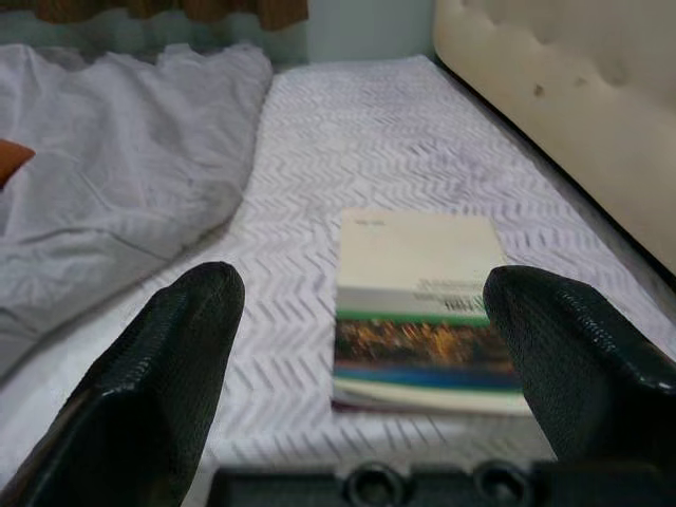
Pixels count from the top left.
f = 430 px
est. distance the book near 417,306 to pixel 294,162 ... 354mm
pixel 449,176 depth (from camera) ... 662mm
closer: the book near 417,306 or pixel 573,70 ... The book near 417,306
